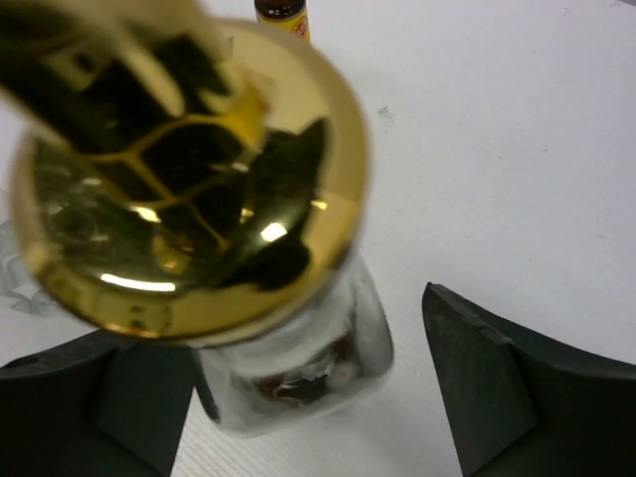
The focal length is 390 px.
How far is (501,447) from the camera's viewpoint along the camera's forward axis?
0.277ft

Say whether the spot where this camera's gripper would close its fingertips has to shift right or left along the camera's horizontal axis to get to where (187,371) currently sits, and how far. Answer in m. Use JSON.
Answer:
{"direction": "left", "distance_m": 0.041}

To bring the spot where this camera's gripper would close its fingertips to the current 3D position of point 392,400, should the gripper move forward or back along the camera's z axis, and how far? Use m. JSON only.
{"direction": "forward", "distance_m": 0.113}

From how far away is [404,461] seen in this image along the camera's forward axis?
0.812ft

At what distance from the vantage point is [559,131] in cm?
34.0

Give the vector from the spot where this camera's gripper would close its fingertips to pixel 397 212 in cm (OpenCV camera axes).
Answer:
(6.7, -4.1, 16.7)

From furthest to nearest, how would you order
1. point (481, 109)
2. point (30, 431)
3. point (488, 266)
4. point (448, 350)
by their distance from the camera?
point (481, 109)
point (488, 266)
point (448, 350)
point (30, 431)

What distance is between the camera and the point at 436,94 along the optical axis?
36.2cm

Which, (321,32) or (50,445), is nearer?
(50,445)

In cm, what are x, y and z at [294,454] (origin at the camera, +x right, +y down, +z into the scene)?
(-1.3, 14.1, 25.2)

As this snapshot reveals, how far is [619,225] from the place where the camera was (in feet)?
0.997

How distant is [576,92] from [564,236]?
5.88 inches

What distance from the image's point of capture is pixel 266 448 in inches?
10.00

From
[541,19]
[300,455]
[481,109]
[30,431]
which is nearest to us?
[30,431]

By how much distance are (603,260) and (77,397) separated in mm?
345

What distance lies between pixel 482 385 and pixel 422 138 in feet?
0.927

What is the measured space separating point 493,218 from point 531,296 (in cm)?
6.6

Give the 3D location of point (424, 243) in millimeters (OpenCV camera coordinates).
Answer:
(86, 5, 305)

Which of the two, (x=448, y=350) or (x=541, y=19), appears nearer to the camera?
(x=448, y=350)

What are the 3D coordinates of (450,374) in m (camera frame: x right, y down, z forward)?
(0.041, 0.041, 0.118)

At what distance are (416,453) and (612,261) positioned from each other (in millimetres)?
205

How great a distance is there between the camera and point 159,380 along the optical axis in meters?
0.104

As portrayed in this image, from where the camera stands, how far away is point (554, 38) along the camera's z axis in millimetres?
383

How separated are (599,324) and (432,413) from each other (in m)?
0.137

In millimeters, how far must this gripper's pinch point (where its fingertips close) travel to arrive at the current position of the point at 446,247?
185

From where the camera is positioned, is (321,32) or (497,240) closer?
(497,240)

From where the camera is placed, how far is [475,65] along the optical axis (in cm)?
37.4
